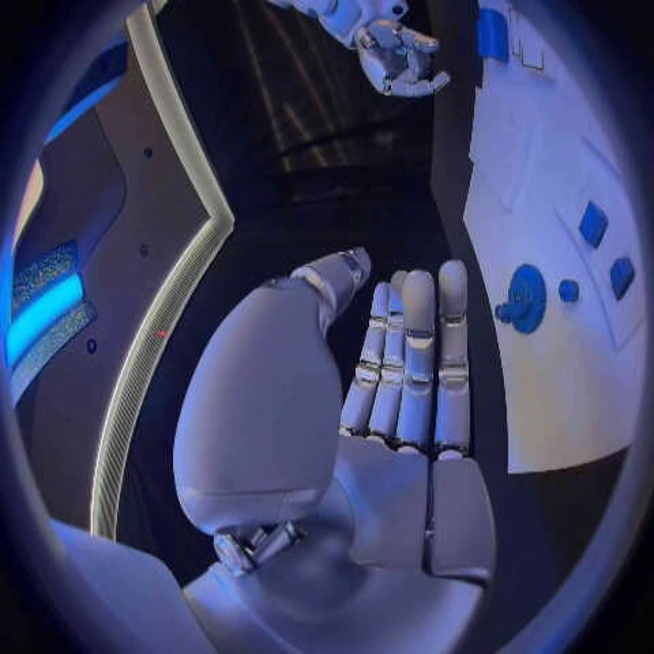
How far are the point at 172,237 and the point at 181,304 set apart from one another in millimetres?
412

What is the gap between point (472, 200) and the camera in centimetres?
26.9

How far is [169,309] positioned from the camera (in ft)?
3.443

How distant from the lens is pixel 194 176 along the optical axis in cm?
101.1

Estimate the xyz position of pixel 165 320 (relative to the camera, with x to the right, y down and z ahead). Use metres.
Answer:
(-1.204, -0.037, 1.032)

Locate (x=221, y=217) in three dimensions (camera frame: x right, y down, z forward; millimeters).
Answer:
(-897, -736, 1271)

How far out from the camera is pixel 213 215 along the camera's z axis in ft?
3.976

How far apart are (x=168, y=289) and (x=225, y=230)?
1.986 ft

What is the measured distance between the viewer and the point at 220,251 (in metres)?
1.316

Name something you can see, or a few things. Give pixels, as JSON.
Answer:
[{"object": "board", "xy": [545, 205]}]

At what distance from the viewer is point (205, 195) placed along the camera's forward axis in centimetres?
112.1

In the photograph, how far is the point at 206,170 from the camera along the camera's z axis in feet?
3.529

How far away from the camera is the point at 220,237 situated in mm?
1295
